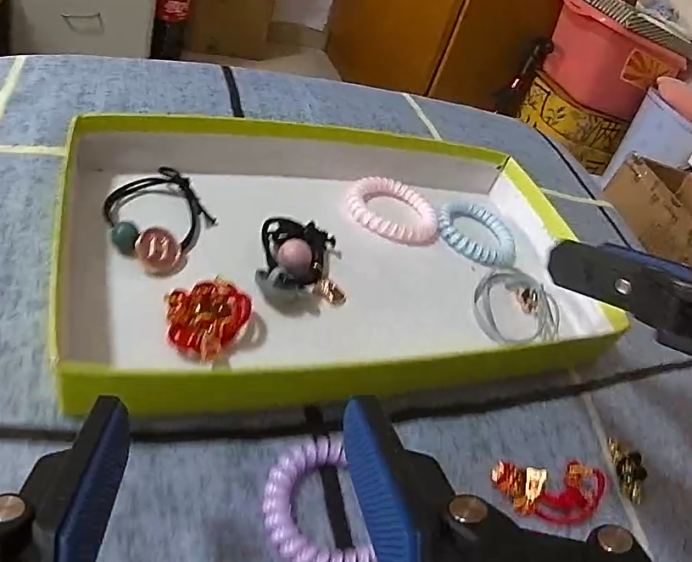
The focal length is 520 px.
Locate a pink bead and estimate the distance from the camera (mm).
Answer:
(292, 257), 227 mm

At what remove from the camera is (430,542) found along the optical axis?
0.08 meters

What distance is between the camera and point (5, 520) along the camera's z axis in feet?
0.20

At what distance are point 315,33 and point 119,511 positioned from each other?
1.84m

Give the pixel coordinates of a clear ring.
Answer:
[514, 306]

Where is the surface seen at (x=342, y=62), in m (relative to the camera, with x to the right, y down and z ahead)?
(0.010, -0.706, 1.597)

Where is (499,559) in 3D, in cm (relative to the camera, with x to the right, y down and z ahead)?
(2.5, 4.2, 7.0)

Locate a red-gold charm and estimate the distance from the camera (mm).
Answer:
(547, 485), 207 mm

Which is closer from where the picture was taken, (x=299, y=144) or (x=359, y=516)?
(x=359, y=516)

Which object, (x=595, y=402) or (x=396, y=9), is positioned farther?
(x=396, y=9)

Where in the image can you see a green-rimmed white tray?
(73,233)

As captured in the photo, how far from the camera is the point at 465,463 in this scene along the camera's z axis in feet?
0.66

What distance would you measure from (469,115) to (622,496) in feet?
1.11

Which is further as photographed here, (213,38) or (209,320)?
(213,38)

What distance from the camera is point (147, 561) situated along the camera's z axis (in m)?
0.14

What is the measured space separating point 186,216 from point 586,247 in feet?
0.58

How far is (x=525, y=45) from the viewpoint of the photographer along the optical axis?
1051 millimetres

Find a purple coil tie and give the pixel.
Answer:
(309, 507)

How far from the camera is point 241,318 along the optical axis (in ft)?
0.65

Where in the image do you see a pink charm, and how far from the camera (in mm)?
(148,233), 207 mm

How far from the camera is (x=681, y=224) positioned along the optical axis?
2.139 ft

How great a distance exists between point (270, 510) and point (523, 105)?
45.92 inches

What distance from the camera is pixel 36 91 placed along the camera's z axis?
0.897ft
